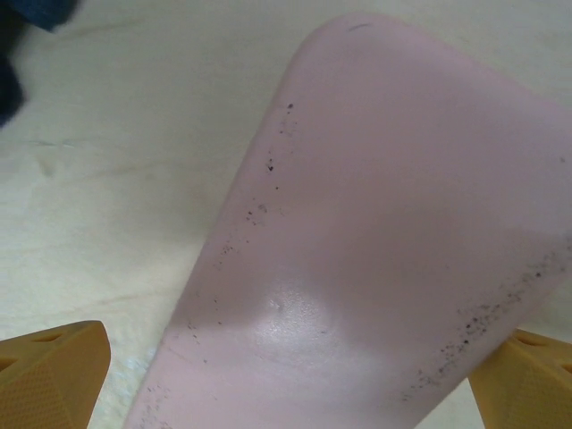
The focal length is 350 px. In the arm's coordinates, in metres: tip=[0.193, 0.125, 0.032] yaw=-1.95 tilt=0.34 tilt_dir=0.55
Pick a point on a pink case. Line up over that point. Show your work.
Pink case: pixel (375, 179)
Going straight down, the gripper lands at: (286, 339)
Offset right in the picture ≈ 0.021 m
Offset up in the picture ≈ 0.045 m
Picture right, in the arm's axes = (cos(yaw), sin(yaw)) = (cos(-1.95), sin(-1.95)) = (-0.370, -0.929)
Picture up, in the arm's axes = (-sin(yaw), cos(yaw)) = (0.929, -0.370)
Move = offset right * picture right + offset up * picture up = 0.021 * (-0.370, -0.929) + 0.045 * (0.929, -0.370) = (0.034, -0.036) m
New position = tip + move = (0.193, 0.125) + (0.034, -0.036) = (0.227, 0.089) m
Distance to move = sqrt(0.034^2 + (-0.036)^2) = 0.050 m
Lined up already (within 0.02 m)? 0.050 >= 0.02, so no
